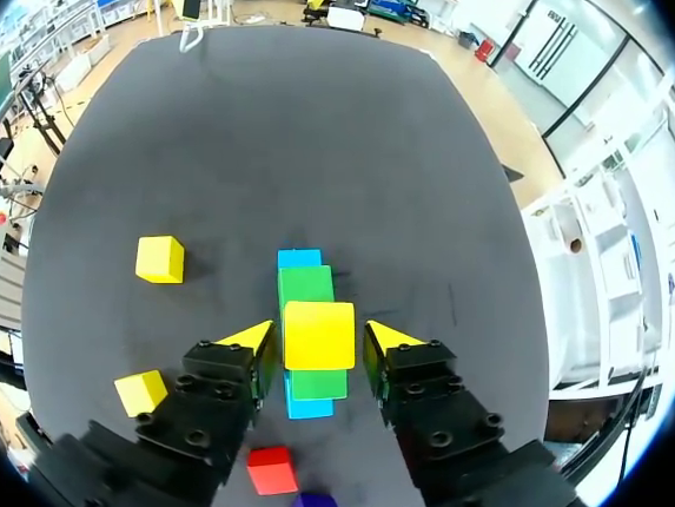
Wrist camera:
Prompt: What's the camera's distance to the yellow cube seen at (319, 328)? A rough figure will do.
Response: 11 centimeters.

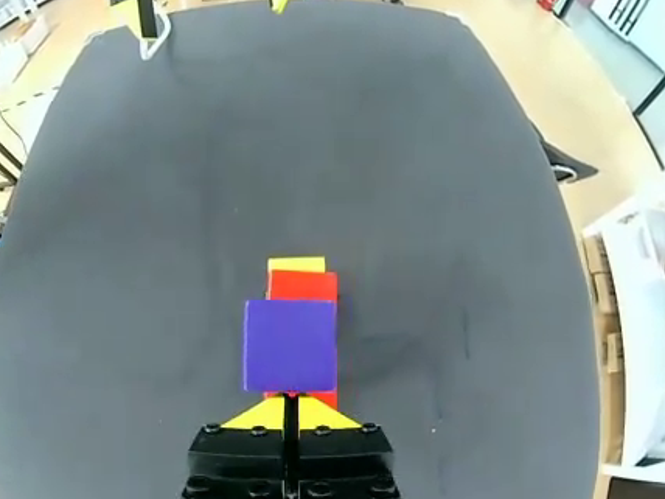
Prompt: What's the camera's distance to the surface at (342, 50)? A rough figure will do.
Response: 38 centimeters.

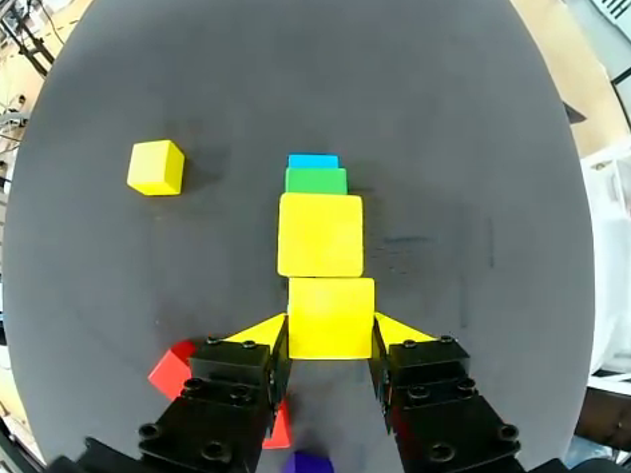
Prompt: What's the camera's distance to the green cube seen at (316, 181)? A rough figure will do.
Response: 13 centimeters.

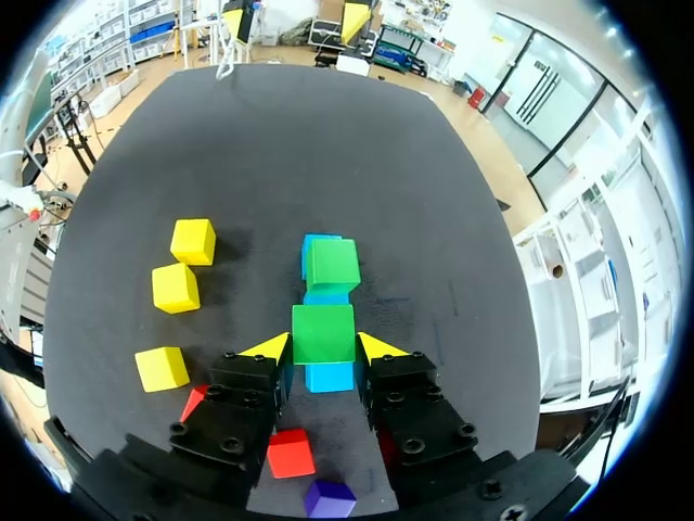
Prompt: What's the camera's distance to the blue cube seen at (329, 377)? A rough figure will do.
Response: 14 centimeters.

